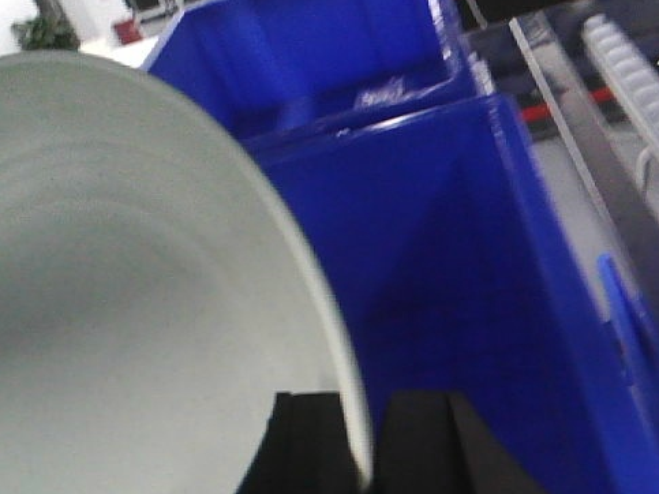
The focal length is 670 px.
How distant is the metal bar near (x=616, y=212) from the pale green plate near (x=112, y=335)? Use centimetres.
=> ~53.6 cm
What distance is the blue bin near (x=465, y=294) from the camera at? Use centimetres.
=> ~54.0 cm
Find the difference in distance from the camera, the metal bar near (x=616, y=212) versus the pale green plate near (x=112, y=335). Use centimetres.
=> ~43.4 cm
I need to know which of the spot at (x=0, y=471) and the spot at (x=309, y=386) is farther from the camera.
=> The spot at (x=0, y=471)
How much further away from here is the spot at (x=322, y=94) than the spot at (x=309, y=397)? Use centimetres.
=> ~79.2 cm
